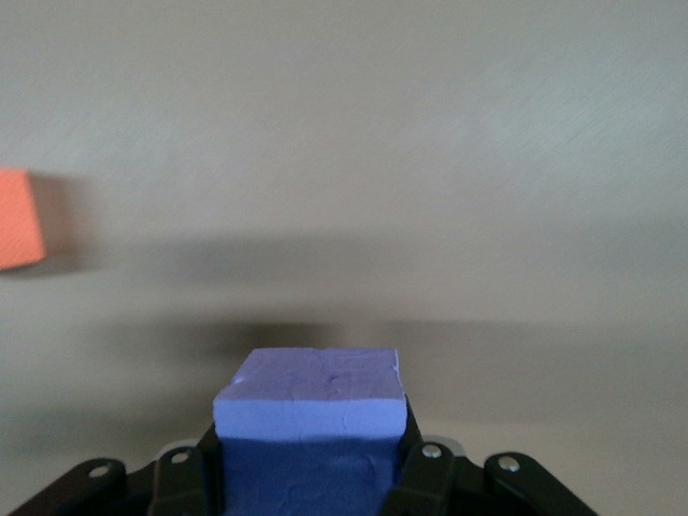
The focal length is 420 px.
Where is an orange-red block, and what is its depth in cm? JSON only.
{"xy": [23, 247], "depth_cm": 23.3}
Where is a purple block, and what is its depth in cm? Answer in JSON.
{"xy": [312, 419], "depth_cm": 12.1}
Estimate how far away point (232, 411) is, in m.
0.119
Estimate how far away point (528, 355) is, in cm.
24.1
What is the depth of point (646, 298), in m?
0.228
